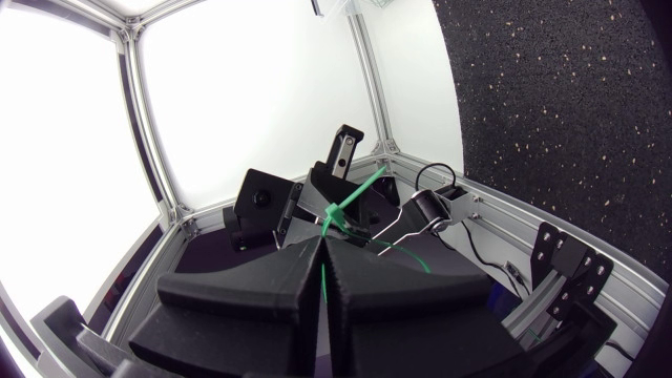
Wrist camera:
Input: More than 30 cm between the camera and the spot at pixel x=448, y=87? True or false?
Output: True.
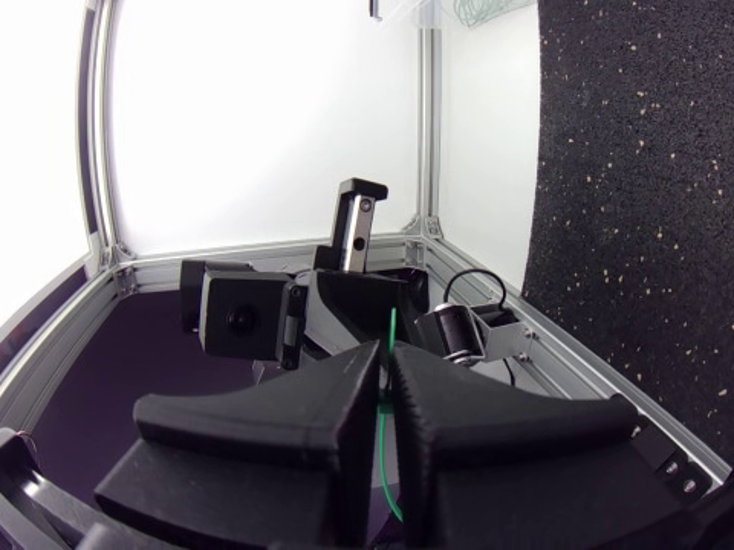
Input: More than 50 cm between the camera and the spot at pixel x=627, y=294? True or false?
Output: False.
